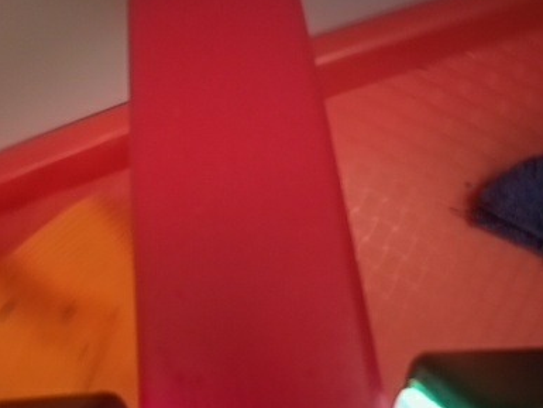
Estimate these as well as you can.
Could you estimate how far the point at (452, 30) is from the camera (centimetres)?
17.2 cm
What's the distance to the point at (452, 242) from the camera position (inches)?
6.9 in
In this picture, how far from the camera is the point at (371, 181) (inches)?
7.0 in
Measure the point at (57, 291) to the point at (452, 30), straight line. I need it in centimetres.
17.2 cm
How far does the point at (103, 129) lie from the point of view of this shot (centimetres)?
17.3 cm
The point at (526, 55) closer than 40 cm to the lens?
yes
